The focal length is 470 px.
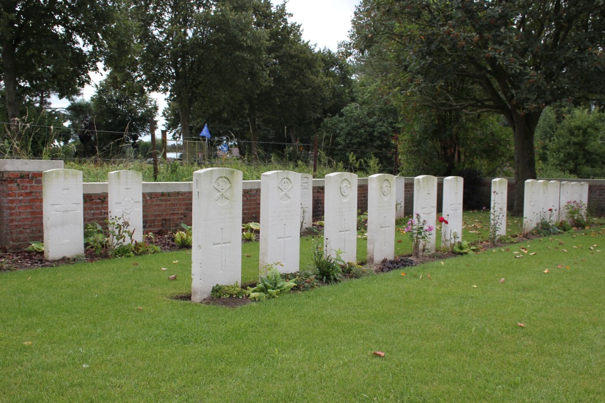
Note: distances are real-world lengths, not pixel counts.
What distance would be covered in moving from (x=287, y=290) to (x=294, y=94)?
28705mm

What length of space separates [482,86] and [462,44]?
464cm

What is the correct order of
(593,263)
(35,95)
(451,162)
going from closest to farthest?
(593,263) < (451,162) < (35,95)

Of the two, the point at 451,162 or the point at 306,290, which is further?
the point at 451,162

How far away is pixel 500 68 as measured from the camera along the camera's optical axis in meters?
13.8

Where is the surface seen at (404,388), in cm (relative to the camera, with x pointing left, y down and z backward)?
(-68, 124, -314)

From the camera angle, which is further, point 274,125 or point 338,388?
point 274,125

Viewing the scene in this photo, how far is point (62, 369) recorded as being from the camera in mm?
3329

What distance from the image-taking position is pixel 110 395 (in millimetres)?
2989

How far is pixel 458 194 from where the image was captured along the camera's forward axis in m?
9.04

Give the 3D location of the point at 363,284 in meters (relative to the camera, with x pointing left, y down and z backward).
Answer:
(-0.77, 1.05, -5.99)

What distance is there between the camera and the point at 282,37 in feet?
107

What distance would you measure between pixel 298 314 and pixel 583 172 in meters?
26.3

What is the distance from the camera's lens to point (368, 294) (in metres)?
5.45

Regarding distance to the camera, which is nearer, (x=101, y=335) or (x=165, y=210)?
(x=101, y=335)

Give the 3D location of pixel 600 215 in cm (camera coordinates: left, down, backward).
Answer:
(-1033, 47, -1645)

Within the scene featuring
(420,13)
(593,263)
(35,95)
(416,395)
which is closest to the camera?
(416,395)

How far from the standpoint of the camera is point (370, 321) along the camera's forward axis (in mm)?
4482

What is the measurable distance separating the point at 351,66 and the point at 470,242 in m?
36.8

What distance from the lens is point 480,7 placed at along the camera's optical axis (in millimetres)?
11972

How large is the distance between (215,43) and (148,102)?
13.0 m

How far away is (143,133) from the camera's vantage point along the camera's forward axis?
39.0 metres

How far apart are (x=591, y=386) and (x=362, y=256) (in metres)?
4.97
